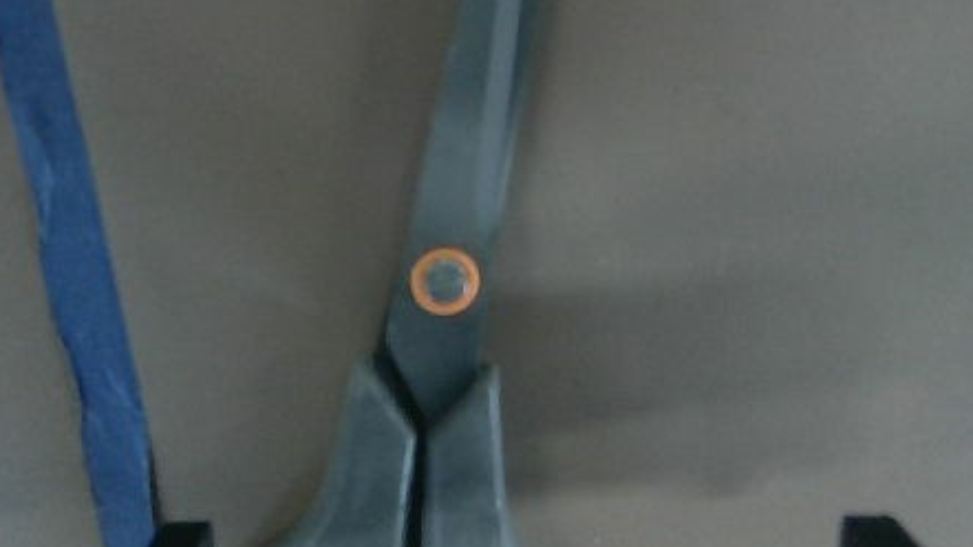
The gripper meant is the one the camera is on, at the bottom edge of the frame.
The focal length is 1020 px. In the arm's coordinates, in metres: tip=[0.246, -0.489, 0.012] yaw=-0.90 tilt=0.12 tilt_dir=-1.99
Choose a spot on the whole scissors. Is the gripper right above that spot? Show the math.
Whole scissors: pixel (413, 499)
Going straight down, the gripper lands at: (513, 518)
Gap right in the picture: about -0.017 m
Gap up in the picture: about 0.002 m
Picture right, in the arm's axes = (cos(yaw), sin(yaw)) = (cos(-0.90), sin(-0.90)) = (0.622, -0.783)
Picture up, in the arm's axes = (-sin(yaw), cos(yaw)) = (0.783, 0.622)
Move = gap right * picture right + gap up * picture up = -0.017 * (0.622, -0.783) + 0.002 * (0.783, 0.622) = (-0.009, 0.015) m
Goal = tip + move = (0.246, -0.489) + (-0.009, 0.015) = (0.237, -0.474) m
Length of the move = sqrt((-0.009)^2 + 0.015^2) = 0.017 m
Lined up (within 0.02 m)? 0.017 < 0.02, so yes
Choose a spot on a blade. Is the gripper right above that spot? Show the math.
Blade: pixel (462, 190)
Going straight down, the gripper lands at: (513, 518)
Gap right in the picture: about -0.008 m
Gap up in the picture: about 0.054 m
Picture right, in the arm's axes = (cos(yaw), sin(yaw)) = (cos(-0.90), sin(-0.90)) = (0.622, -0.783)
Picture up, in the arm's axes = (-sin(yaw), cos(yaw)) = (0.783, 0.622)
Move = gap right * picture right + gap up * picture up = -0.008 * (0.622, -0.783) + 0.054 * (0.783, 0.622) = (0.037, 0.040) m
Goal = tip + move = (0.246, -0.489) + (0.037, 0.040) = (0.283, -0.449) m
Length of the move = sqrt(0.037^2 + 0.040^2) = 0.054 m
Lined up (within 0.02 m)? 0.054 >= 0.02, so no
